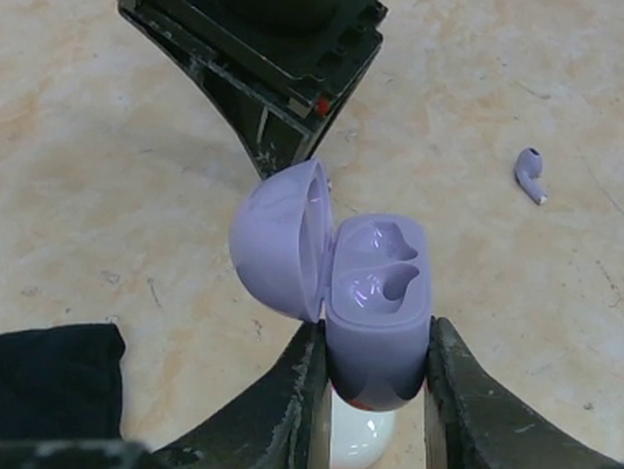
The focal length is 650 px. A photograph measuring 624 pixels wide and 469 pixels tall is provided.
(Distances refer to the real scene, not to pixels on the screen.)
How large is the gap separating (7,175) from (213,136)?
11.6cm

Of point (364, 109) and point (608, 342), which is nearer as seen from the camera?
point (608, 342)

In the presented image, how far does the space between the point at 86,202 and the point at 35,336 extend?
0.11 meters

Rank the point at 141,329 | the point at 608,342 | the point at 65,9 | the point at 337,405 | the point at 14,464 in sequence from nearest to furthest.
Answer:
the point at 14,464
the point at 337,405
the point at 608,342
the point at 141,329
the point at 65,9

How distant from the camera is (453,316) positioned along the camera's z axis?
0.29 meters

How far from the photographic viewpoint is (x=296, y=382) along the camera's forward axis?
0.332 ft

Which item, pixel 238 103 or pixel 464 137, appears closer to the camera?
pixel 238 103

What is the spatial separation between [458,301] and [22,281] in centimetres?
21.2

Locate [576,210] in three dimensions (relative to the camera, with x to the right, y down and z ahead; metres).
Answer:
(0.141, -0.013, 0.331)

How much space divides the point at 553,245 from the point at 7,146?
0.32 m

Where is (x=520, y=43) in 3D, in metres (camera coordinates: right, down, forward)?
(0.143, -0.131, 0.433)

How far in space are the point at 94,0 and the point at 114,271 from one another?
0.877 ft

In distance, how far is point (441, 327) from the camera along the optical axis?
12.3cm

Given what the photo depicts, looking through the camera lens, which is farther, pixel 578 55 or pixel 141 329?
pixel 578 55

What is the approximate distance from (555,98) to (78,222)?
0.29m

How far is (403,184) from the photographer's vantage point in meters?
0.35

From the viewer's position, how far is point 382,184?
1.161 ft

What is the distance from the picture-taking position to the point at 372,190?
35.1 centimetres

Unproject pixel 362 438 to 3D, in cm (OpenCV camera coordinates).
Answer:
(1.9, 7.7, 24.1)

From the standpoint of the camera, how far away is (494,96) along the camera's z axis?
398mm

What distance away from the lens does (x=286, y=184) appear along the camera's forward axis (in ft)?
0.42

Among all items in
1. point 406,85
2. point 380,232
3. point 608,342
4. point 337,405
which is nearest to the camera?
point 380,232

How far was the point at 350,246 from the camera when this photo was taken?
0.13m
